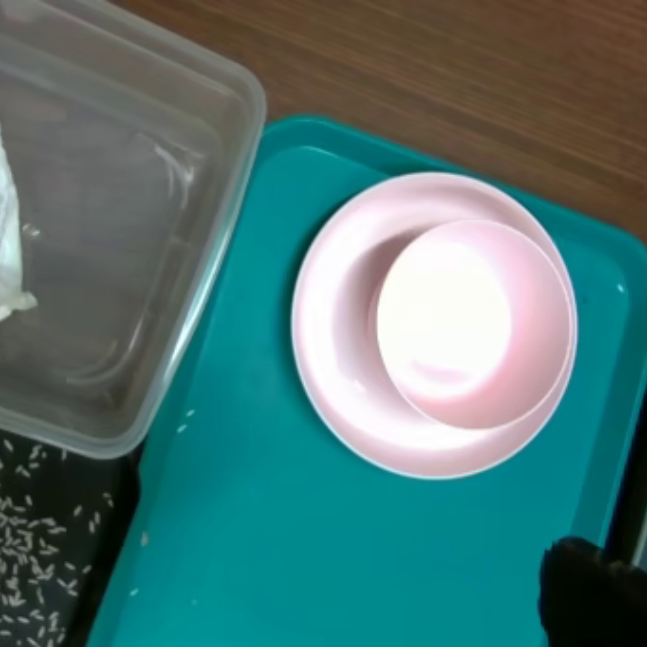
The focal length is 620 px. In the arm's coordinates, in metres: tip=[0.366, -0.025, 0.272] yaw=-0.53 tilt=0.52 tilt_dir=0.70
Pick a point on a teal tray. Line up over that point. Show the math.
Teal tray: pixel (317, 568)
Going straight down, the gripper lands at: (162, 413)
Gap right in the picture ≈ 0.096 m
Gap up in the picture ≈ -0.097 m
Picture right, in the arm's axes = (cos(yaw), sin(yaw)) = (cos(-0.53), sin(-0.53)) = (0.863, -0.506)
Picture up, in the arm's axes = (-sin(yaw), cos(yaw)) = (0.506, 0.863)
Move = gap right · picture right + gap up · picture up = 0.096 · (0.863, -0.506) + (-0.097) · (0.506, 0.863) = (0.034, -0.132) m
Goal = tip + move = (0.366, -0.025) + (0.034, -0.132) = (0.400, -0.157) m
Length of the move = √(0.034² + (-0.132)²) = 0.136 m
Lined up to begin with (within 0.02 m)? 0.136 ≥ 0.02, so no
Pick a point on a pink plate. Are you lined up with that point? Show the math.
Pink plate: pixel (410, 444)
Going straight down, the gripper lands at: (162, 413)
Gap right in the picture ≈ 0.152 m
Gap up in the picture ≈ -0.020 m
Picture right, in the arm's axes = (cos(yaw), sin(yaw)) = (cos(-0.53), sin(-0.53)) = (0.863, -0.506)
Picture up, in the arm's axes = (-sin(yaw), cos(yaw)) = (0.506, 0.863)
Move = gap right · picture right + gap up · picture up = 0.152 · (0.863, -0.506) + (-0.020) · (0.506, 0.863) = (0.121, -0.094) m
Goal = tip + move = (0.366, -0.025) + (0.121, -0.094) = (0.487, -0.119) m
Length of the move = √(0.121² + (-0.094)²) = 0.153 m
Lined up (within 0.02 m)? 0.153 ≥ 0.02, so no
